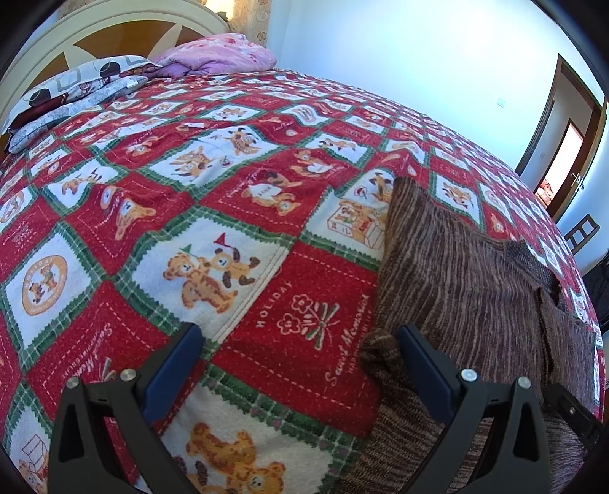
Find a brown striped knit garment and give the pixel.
(468, 281)
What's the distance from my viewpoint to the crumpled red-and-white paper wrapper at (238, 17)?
This image doesn't seem to have a crumpled red-and-white paper wrapper in it.
